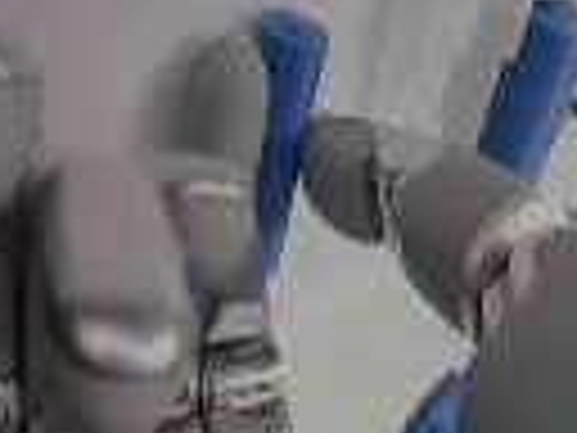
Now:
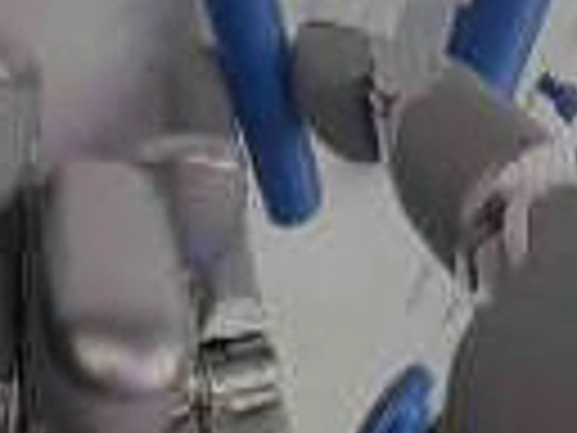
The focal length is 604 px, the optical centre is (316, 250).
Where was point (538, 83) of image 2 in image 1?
[572, 109]
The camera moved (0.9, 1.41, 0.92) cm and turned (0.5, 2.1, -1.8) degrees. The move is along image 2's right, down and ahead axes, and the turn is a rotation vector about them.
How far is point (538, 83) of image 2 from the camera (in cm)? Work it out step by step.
Same point in image 1: (572, 109)
Lens distortion: too large to triangulate
Depth by eye ~ 25.4 cm
